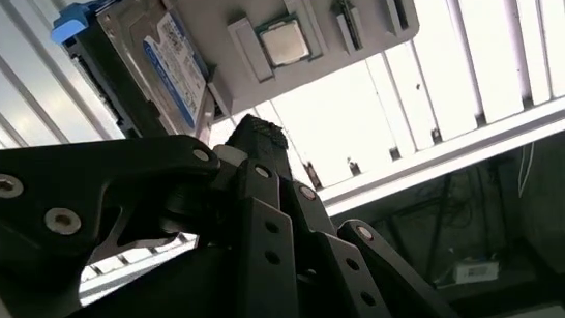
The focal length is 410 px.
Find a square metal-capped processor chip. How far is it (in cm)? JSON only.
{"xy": [283, 39], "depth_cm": 32.4}
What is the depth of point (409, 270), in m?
0.11
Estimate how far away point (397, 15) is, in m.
0.30
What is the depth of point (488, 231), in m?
1.48
